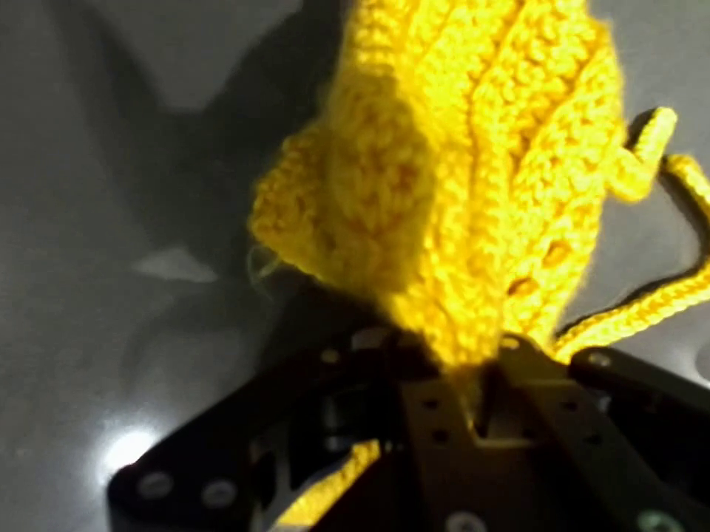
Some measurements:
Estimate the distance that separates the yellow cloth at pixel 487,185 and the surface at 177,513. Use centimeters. About 10.9 centimeters.
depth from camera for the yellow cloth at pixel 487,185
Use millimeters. About 147 millimeters.
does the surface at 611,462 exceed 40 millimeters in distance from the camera Yep.
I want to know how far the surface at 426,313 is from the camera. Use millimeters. About 135 millimeters.
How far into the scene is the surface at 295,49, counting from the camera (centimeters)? About 21.3 centimeters.
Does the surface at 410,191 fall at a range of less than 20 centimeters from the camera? Yep.
